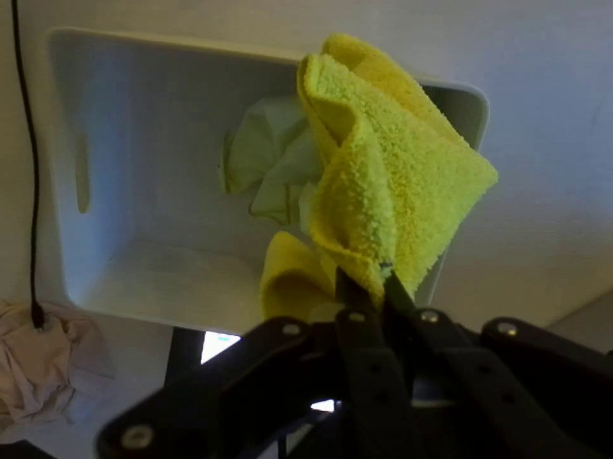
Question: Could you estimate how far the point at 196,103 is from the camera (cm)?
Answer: 55.6 cm

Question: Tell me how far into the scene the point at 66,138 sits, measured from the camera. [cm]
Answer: 43.5 cm

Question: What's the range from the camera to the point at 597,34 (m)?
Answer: 0.503 m

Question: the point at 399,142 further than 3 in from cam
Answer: Yes

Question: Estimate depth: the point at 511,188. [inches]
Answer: 22.8 in

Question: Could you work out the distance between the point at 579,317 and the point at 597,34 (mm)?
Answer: 352 mm

